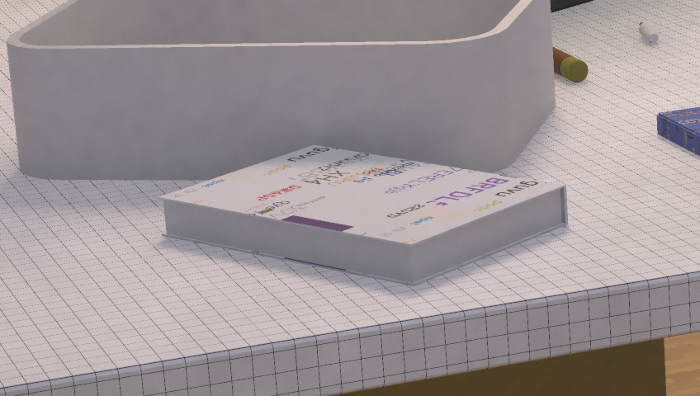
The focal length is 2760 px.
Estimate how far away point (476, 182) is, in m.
1.390
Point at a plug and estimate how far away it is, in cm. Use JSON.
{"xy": [648, 32], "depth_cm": 176.1}
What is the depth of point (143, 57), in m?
1.502
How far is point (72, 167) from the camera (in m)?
1.531
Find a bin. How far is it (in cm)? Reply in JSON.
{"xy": [276, 84], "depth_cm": 148.7}
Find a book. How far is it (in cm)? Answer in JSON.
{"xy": [365, 213], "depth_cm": 135.0}
